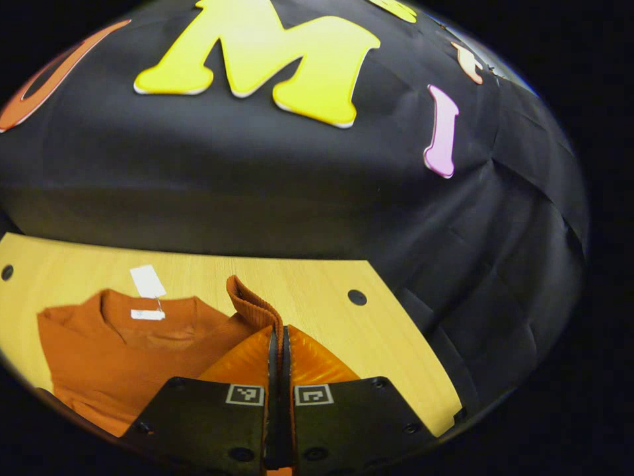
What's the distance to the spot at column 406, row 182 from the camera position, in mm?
456mm
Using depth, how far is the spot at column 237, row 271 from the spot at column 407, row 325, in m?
0.434m
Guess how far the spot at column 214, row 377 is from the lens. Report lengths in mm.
66mm
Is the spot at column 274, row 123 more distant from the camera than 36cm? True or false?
False
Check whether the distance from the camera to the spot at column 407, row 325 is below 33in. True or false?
True
